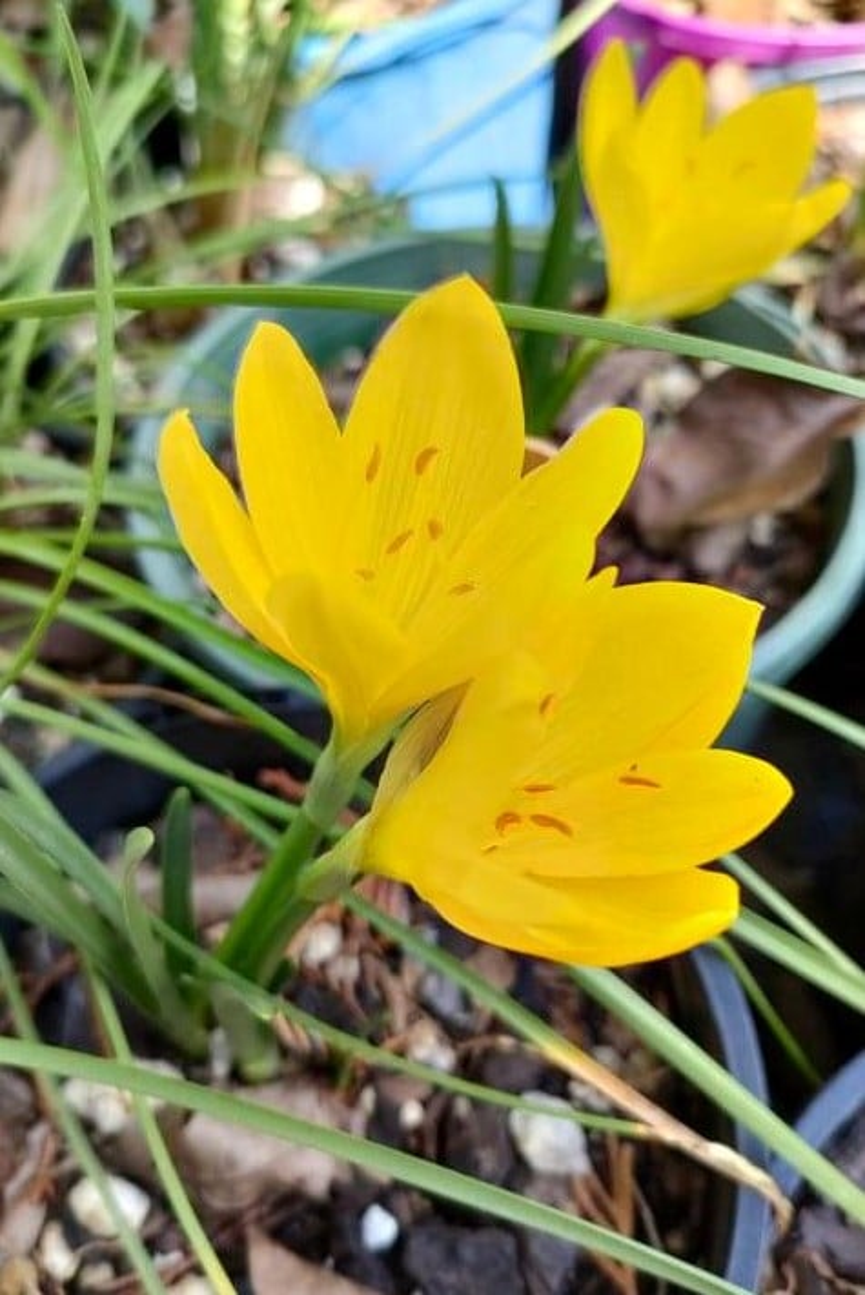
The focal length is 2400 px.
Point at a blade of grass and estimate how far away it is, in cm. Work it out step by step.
Pixel: (578, 1059)
Opposite edges: (348, 898), (785, 1208)
Size in pixels = sqrt((785 - 348)^2 + (1208 - 898)^2) = 536 px
Physical size: about 6.3 cm
Distance = focal length * physical size / size in pixels = 2400 * 6.3 / 536 = 28.2 cm
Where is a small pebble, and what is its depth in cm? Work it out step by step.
Pixel: (549, 1137)
Opposite edges: (521, 1093), (581, 1173)
Size in pixels = sqrt((581 - 521)^2 + (1173 - 1093)^2) = 100 px
Physical size: about 1.4 cm
Distance = focal length * physical size / size in pixels = 2400 * 1.4 / 100 = 33.6 cm
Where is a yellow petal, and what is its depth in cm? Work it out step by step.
Pixel: (428, 441)
Opposite edges: (388, 612), (472, 281)
Size in pixels = sqrt((472 - 388)^2 + (612 - 281)^2) = 341 px
Physical size: about 3.5 cm
Distance = focal length * physical size / size in pixels = 2400 * 3.5 / 341 = 24.6 cm
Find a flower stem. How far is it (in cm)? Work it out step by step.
Pixel: (286, 867)
Opposite edges: (241, 975), (352, 749)
Size in pixels = sqrt((352 - 241)^2 + (975 - 749)^2) = 252 px
Physical size: about 2.9 cm
Distance = focal length * physical size / size in pixels = 2400 * 2.9 / 252 = 27.6 cm
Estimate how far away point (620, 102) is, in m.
0.36
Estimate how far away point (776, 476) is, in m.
0.41
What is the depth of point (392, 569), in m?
0.25
